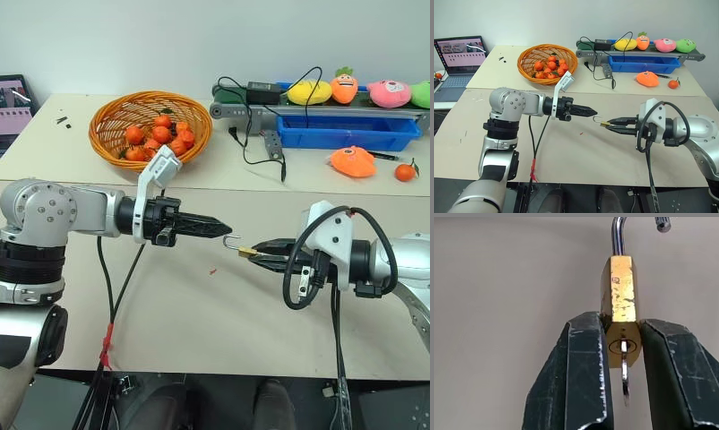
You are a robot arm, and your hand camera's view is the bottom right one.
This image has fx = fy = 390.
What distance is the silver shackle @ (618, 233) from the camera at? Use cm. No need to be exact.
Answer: 13
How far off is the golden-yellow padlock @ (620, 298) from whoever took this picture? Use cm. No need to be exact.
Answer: 10
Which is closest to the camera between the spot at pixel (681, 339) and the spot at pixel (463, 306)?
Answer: spot at pixel (681, 339)
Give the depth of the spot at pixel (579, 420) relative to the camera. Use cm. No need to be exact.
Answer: 6
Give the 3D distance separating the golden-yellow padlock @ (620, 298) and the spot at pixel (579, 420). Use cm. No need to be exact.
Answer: 5
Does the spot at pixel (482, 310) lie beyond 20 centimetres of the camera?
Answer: yes
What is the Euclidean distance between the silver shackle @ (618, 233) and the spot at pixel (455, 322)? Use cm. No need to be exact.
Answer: 14
